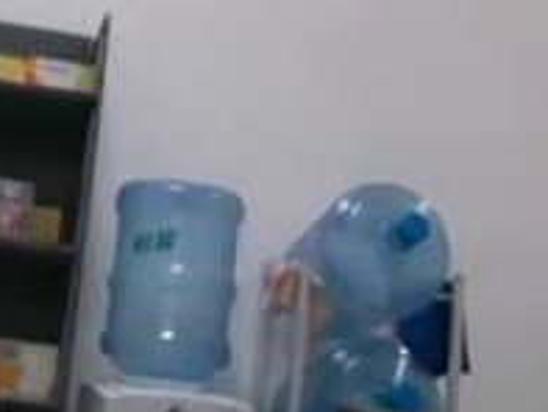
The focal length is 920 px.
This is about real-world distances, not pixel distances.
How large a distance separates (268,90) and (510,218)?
0.70 metres

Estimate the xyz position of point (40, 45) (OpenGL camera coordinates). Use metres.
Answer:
(-0.544, 0.371, -2.068)

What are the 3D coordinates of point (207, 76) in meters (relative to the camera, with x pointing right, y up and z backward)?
(-0.166, 0.310, -2.197)

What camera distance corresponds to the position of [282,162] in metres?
2.23

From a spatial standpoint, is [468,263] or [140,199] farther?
[468,263]

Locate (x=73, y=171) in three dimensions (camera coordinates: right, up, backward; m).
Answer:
(-0.460, 0.080, -2.048)

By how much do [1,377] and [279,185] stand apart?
817 mm

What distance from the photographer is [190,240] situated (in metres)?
1.83

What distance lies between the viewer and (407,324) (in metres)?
2.03

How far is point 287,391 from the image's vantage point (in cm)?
192.5

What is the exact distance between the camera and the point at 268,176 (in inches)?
87.42

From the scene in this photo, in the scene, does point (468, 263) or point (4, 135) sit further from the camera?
point (468, 263)

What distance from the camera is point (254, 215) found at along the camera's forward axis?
7.221 ft

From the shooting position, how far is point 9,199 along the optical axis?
6.122 ft

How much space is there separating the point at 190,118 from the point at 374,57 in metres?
0.50

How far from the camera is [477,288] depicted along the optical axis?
2361mm

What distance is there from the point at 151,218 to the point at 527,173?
3.544 feet

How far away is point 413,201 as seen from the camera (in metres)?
1.86

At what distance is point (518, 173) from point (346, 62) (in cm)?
52.8

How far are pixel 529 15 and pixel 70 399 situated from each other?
1.53 metres
